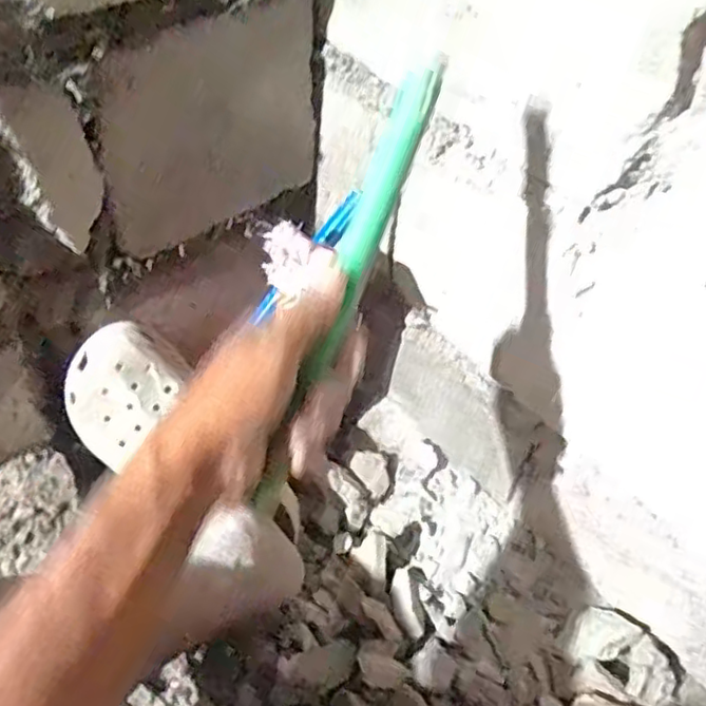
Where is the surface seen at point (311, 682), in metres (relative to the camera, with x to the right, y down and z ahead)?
(-0.036, 0.288, 0.603)

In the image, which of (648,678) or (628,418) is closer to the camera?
(628,418)

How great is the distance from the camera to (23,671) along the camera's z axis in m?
0.29

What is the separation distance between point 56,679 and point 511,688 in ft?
1.58

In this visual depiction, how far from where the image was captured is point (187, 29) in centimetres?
50.0

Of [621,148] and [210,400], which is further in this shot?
[621,148]

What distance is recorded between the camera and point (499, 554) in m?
0.72

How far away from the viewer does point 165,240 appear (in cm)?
61.6

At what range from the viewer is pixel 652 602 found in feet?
2.19

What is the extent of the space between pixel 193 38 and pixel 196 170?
0.374ft

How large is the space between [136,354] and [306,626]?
306 millimetres

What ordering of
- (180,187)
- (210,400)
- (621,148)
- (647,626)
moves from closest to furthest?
1. (210,400)
2. (621,148)
3. (180,187)
4. (647,626)

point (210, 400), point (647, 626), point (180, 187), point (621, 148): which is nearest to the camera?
point (210, 400)

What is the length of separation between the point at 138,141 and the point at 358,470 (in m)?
0.41

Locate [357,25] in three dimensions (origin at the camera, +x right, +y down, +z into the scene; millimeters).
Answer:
(3, -263, 552)

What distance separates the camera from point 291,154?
653 mm

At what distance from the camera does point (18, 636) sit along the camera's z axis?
0.30 m

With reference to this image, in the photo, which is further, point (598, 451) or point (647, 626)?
point (647, 626)

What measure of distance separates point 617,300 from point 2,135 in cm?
43.9

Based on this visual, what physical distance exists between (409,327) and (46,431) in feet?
1.20

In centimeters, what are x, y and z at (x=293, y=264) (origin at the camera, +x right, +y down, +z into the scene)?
(-5.0, -7.5, 57.9)

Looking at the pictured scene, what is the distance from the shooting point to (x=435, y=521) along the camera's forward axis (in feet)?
2.40

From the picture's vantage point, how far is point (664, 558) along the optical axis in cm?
58.7
